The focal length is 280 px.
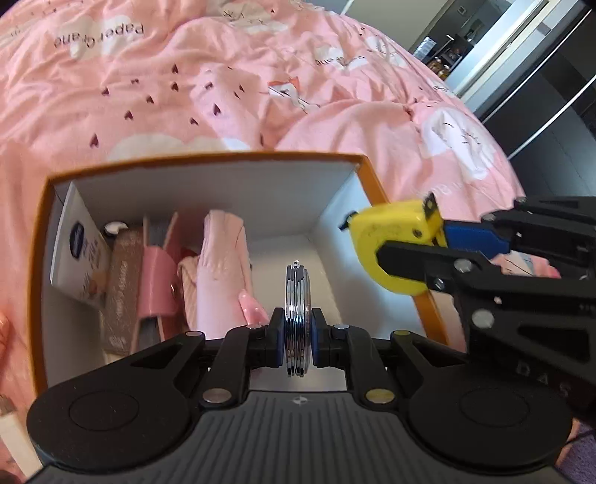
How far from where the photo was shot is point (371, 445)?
0.04 meters

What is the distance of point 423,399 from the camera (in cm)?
5.4

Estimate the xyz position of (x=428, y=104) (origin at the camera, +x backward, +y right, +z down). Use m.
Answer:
(-0.488, 0.275, -0.307)

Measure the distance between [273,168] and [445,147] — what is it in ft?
1.12

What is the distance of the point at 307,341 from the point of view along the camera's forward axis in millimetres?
133

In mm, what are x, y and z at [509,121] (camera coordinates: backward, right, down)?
(-1329, 1419, -863)

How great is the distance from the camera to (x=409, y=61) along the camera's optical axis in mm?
791

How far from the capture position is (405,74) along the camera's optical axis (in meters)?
0.63

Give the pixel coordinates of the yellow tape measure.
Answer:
(386, 225)

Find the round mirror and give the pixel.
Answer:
[297,298]

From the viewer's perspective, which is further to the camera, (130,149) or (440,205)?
(440,205)

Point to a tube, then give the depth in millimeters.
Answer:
(80, 257), 119 millimeters

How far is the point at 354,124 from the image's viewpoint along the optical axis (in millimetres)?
312

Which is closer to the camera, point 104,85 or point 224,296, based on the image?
point 224,296

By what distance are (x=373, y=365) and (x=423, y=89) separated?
744 millimetres

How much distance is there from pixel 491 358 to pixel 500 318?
1.3cm

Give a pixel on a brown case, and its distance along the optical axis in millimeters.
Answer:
(123, 283), 155 millimeters

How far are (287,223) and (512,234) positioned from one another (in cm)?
18.7

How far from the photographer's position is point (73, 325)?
11.9 centimetres

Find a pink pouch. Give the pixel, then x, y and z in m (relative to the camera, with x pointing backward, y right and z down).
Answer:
(220, 268), at (-0.160, -0.047, 0.011)

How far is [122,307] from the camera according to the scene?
148 millimetres

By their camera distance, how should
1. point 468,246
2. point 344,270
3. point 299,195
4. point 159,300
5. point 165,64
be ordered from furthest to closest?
point 165,64 → point 344,270 → point 299,195 → point 159,300 → point 468,246

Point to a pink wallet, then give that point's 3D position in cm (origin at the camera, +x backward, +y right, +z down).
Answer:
[158, 283], at (-14.5, -8.1, 2.0)
